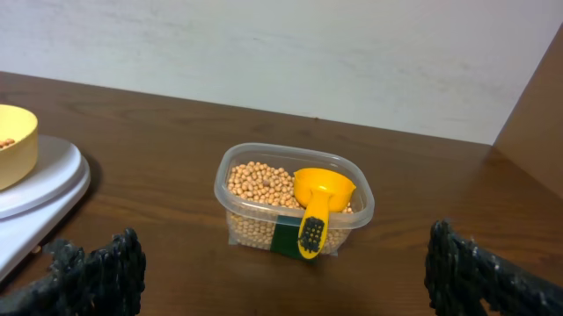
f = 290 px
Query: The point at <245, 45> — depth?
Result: Around 55 centimetres.
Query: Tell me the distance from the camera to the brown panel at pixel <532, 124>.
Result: Around 60 centimetres.
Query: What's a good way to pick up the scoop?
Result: Grip its handle and lift gently.
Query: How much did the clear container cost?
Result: Can't tell from the photo.
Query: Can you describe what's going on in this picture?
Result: A clear plastic container of small round tan pieces with a yellow scoop resting in it sits on a dark brown wooden surface, with part of a yellow bowl on a white stand at the left and dark gripper fingers at the bottom edges.
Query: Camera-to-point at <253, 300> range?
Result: Around 25 centimetres.
